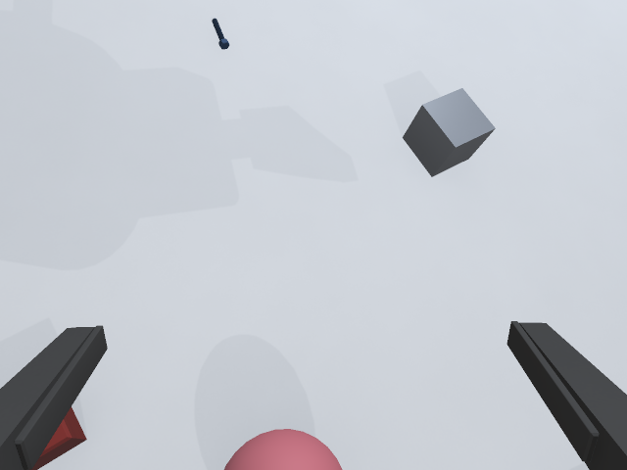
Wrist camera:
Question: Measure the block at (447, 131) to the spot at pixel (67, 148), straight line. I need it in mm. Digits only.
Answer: 173

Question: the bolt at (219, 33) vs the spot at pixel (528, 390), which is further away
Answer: bolt at (219, 33)

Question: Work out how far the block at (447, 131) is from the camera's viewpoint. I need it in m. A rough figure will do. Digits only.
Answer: 0.22

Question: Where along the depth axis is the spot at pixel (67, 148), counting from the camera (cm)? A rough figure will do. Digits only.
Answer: 21

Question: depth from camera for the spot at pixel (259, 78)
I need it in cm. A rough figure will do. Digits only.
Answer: 25

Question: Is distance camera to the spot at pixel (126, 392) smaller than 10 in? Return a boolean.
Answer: true

